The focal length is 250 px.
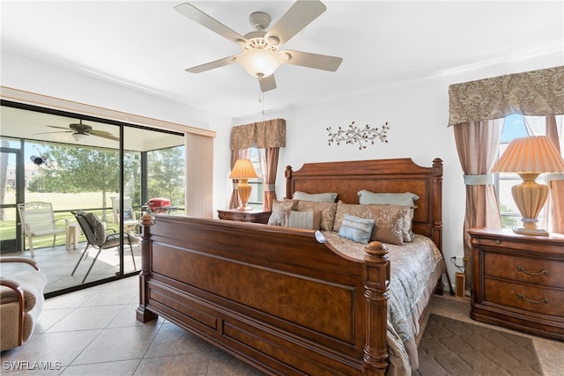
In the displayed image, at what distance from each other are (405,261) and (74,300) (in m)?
3.42

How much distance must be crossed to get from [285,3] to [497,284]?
2.93 m

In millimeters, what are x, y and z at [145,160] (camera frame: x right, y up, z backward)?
(-2037, 409, -3795)

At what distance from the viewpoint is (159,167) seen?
13.0ft

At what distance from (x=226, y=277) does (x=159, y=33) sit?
6.92 feet

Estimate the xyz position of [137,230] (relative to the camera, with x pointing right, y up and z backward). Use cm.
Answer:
(-213, -62, -372)

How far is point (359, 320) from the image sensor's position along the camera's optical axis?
1248 millimetres

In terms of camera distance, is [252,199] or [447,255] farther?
[252,199]

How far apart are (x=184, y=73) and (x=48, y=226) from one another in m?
2.41

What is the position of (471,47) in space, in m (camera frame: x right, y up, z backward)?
(1.81, 1.34, -2.42)

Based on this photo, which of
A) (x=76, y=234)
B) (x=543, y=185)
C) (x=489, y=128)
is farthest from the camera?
(x=76, y=234)

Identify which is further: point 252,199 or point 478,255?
point 252,199

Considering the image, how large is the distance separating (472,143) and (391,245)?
1.49 meters

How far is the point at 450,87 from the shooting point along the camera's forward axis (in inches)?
111

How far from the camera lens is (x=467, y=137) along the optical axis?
2.77 m

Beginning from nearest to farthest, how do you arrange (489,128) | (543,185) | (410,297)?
(410,297) → (543,185) → (489,128)

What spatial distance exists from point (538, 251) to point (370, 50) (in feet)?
7.41

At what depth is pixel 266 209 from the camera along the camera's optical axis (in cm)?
433

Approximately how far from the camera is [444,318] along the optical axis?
241 cm

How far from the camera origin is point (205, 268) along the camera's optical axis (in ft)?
6.24

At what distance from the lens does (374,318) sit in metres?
1.19

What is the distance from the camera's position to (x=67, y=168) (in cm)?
308

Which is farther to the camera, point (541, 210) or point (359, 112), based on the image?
point (359, 112)
